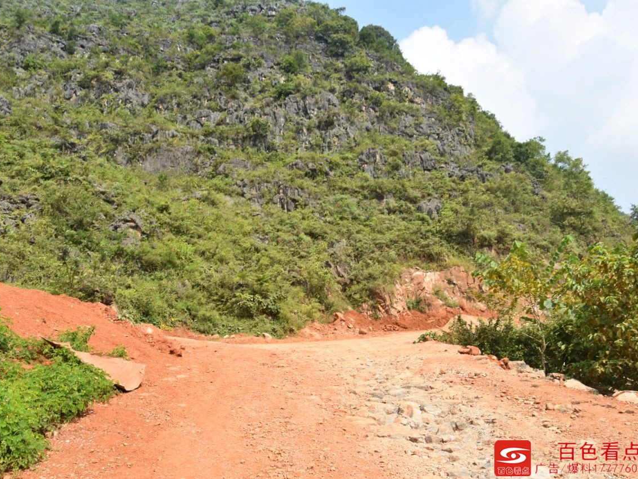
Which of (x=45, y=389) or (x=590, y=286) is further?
(x=590, y=286)

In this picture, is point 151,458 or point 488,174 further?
point 488,174

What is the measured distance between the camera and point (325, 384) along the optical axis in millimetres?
7680

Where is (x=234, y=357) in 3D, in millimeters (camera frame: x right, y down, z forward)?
(-2070, 2895, 9594)

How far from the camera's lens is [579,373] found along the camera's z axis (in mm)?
7366

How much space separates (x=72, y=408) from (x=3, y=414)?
1.19m

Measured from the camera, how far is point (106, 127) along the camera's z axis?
28.2 meters

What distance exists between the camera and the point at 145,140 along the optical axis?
28461mm

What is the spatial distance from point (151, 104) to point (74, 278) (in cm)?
2574

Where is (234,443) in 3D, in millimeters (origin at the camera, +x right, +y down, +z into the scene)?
(-1087, 2627, 5038)

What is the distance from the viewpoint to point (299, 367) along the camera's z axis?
894cm

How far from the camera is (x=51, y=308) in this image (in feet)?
27.9

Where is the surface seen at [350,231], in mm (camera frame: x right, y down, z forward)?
(1894, -510, 23887)

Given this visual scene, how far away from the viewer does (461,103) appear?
4353 centimetres

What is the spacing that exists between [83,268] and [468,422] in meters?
13.0

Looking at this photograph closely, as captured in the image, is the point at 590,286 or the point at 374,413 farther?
the point at 590,286

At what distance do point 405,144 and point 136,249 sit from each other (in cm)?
2624

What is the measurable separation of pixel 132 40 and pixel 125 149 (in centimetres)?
1861

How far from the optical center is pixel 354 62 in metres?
43.9

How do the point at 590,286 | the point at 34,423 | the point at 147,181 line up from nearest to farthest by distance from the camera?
the point at 34,423
the point at 590,286
the point at 147,181

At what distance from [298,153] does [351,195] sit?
6909 mm

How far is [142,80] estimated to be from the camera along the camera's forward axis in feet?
114

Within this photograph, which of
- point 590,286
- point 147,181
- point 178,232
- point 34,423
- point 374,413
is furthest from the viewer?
point 147,181
